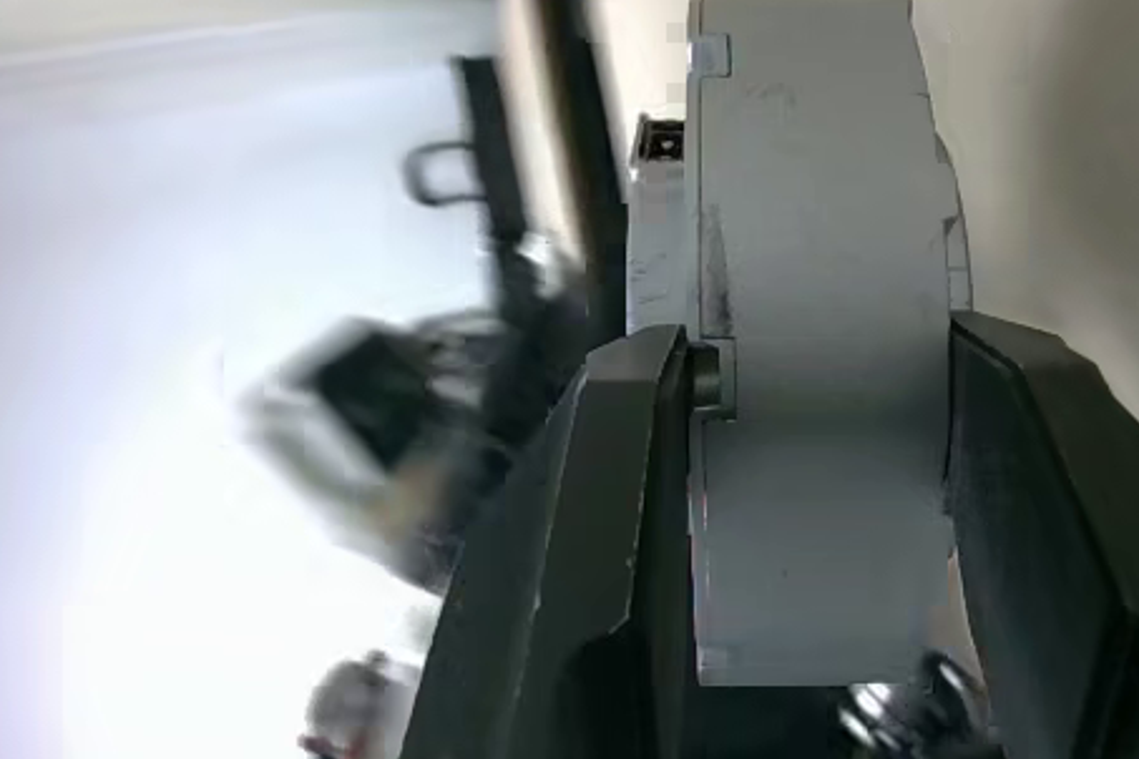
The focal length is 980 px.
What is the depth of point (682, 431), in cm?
8.7
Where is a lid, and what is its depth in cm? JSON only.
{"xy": [813, 169], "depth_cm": 9.8}
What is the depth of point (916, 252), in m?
0.093
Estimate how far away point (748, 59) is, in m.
0.108
